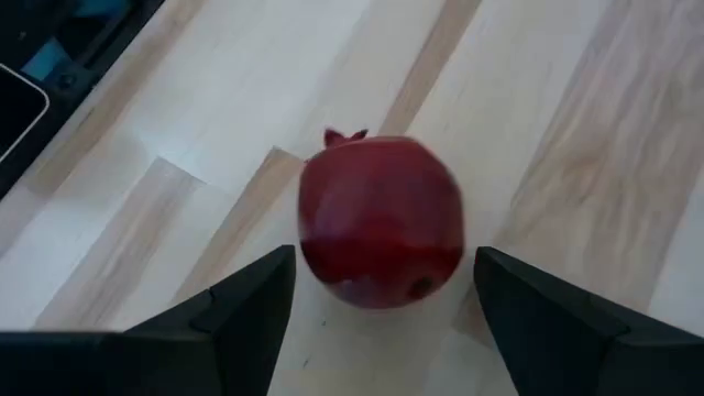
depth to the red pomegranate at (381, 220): 8.8 centimeters
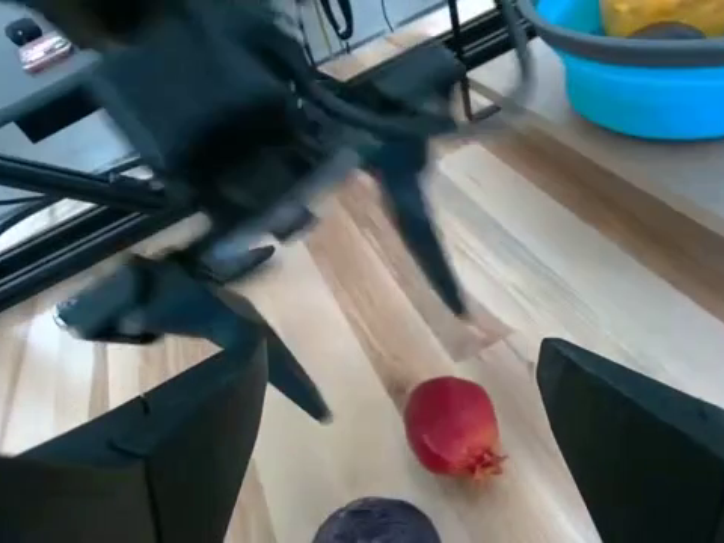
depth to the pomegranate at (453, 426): 22.0 centimeters
